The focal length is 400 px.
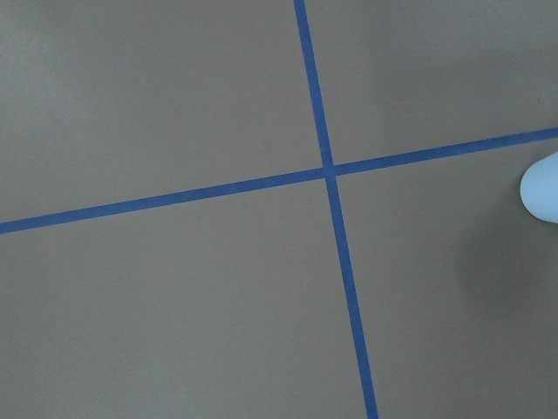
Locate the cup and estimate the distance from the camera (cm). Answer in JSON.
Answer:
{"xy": [542, 188], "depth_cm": 33.1}

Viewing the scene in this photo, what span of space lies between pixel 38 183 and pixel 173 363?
21.1 centimetres

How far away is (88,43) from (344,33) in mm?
243

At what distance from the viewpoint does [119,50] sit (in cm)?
38.3

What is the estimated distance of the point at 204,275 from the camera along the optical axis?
379 mm

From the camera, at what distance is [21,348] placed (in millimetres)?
379

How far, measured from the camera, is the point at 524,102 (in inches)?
14.94

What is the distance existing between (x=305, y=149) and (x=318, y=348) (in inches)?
7.32

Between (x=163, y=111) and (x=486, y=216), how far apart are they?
12.53 inches

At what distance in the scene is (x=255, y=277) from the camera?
37.8 centimetres

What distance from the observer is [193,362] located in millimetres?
378

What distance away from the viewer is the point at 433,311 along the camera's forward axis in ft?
1.237

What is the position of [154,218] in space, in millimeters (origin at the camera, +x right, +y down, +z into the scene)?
(-117, 7, 380)

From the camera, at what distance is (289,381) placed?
37.7 centimetres

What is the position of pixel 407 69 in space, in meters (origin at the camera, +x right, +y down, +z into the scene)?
(0.121, -0.133, 0.380)
